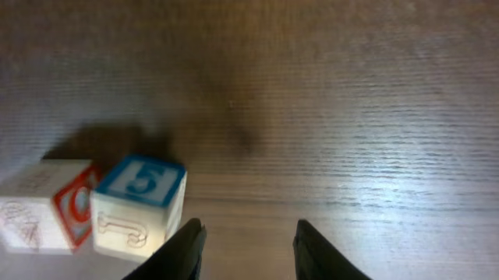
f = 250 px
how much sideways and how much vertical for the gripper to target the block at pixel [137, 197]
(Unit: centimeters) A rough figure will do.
left: 4 centimeters, up: 1 centimeter

